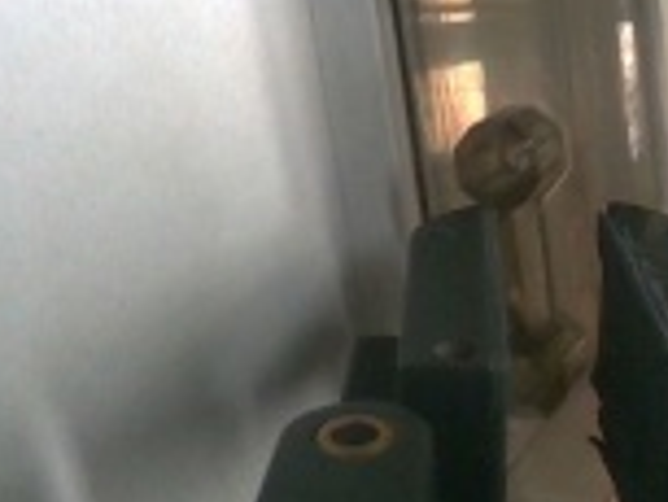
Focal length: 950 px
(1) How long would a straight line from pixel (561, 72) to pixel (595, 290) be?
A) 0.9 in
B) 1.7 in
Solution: A
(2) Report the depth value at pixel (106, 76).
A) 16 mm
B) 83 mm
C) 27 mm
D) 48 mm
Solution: B
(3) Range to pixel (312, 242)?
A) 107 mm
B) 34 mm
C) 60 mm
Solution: A
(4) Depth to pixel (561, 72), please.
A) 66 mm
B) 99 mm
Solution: B
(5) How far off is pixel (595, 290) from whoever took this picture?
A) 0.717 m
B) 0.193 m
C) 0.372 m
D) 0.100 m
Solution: D
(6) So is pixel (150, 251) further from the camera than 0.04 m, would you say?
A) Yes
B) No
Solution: A
